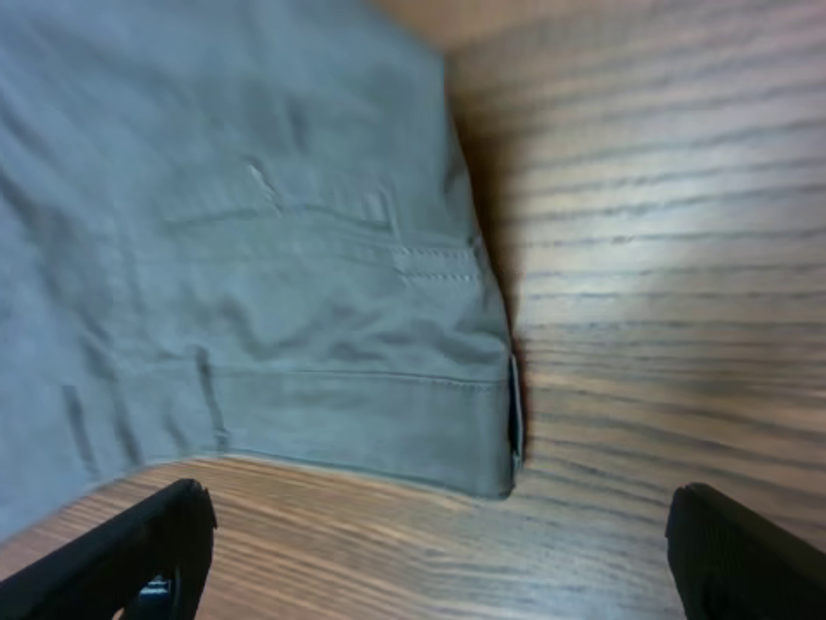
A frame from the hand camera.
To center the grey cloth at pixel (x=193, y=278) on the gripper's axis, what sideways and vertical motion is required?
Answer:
Move the gripper 0.112 m left and 0.022 m down.
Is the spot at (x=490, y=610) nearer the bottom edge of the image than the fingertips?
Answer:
Yes.
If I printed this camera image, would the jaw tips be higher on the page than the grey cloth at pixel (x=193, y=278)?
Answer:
No.
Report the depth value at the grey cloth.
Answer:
It's 0.252 m away.
